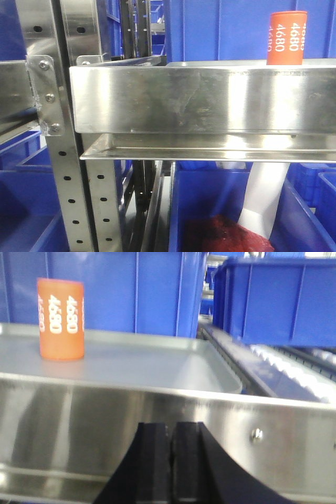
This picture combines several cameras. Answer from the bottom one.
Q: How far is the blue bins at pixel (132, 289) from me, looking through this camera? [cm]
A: It's about 40.7 cm away.
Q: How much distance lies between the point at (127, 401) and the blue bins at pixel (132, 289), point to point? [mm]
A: Best guess: 272 mm.
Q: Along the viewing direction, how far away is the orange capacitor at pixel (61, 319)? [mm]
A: The depth is 270 mm.
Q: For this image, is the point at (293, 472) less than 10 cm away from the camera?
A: Nope
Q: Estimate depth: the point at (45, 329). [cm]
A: I'd estimate 27.2 cm.
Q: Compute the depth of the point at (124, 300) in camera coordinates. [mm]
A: I'd say 413 mm.
